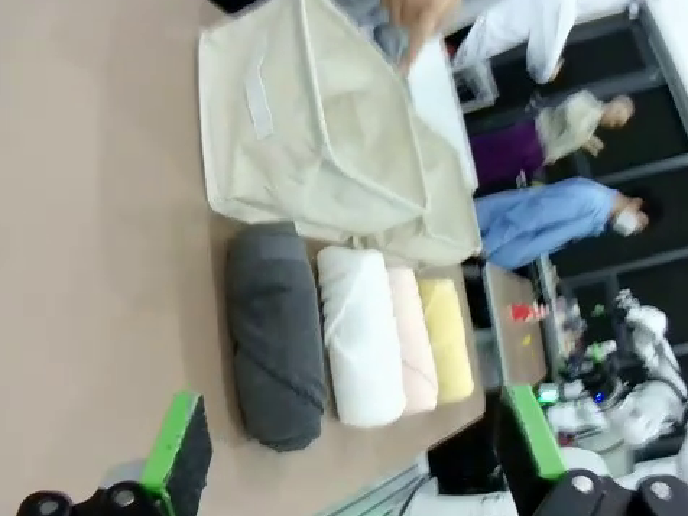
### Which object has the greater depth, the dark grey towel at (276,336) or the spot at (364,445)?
It would be the spot at (364,445).

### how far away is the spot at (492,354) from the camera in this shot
Somewhere near 2.117 m.

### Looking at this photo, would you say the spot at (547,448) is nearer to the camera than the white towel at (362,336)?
yes

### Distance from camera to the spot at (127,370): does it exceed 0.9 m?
no

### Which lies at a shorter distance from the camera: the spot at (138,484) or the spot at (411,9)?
The spot at (138,484) is nearer the lens.

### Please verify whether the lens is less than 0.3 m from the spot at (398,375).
no

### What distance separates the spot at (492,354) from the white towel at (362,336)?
They're about 1.669 m apart.

